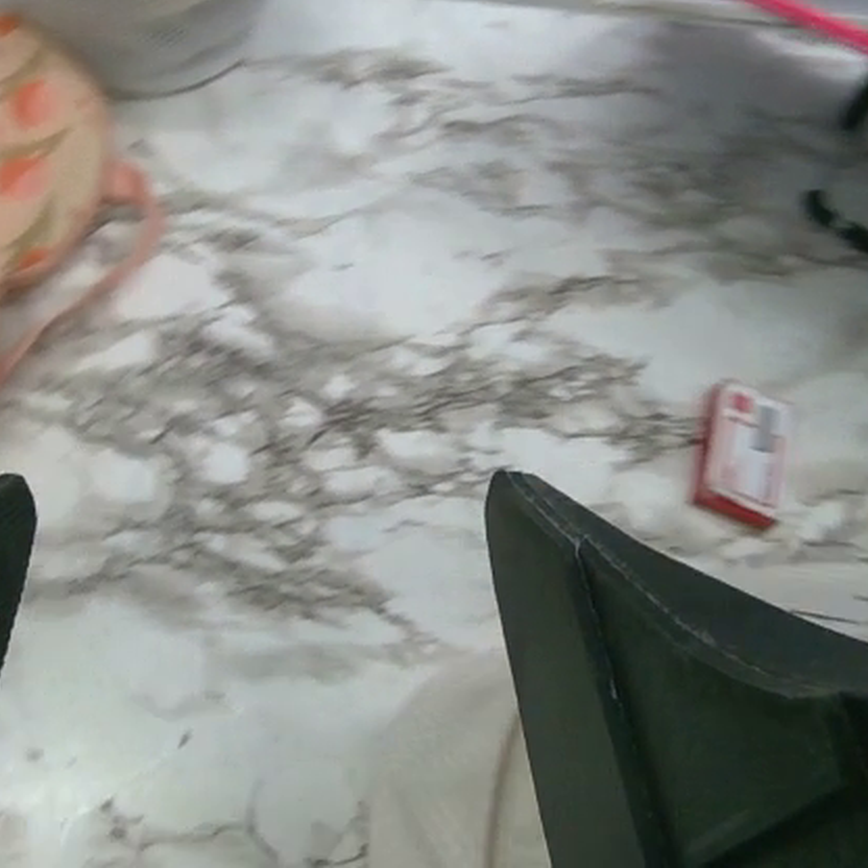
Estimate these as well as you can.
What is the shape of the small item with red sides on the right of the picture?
It is a flat rectangular box shape.

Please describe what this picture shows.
The picture shows a white and grey marble-patterned surface with a small red and white item on the right, a peach-coloured patterned object at the upper left, and dark gripper jaws in the foreground.

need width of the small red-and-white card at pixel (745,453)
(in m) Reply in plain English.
Edge to edge, the small red-and-white card at pixel (745,453) spans 0.044m.

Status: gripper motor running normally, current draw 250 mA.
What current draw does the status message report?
The reported current draw is 250 mA.

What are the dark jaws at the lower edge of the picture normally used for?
Gripping and holding objects

